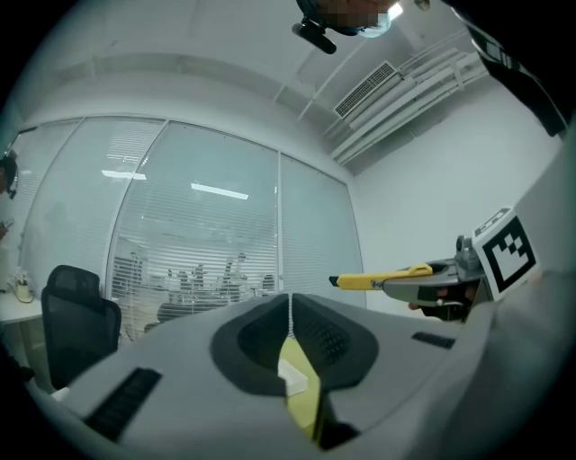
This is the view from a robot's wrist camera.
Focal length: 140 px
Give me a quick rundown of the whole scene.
A wide-angle gripper view of an office with glass partitions, blinds and exposed ducting near the ceiling. The grey gripper with black jaws is in the foreground, and a second gripper with a black-and-white marker is on the right, next to a yellow tool. A black mesh-back chair is by a white desk on the left, and part of a person shows at the top.
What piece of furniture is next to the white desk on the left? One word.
Chair
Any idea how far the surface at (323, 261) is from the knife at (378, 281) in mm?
About 994 millimeters, straight-line.
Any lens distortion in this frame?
Yes, strong fisheye with dark corners
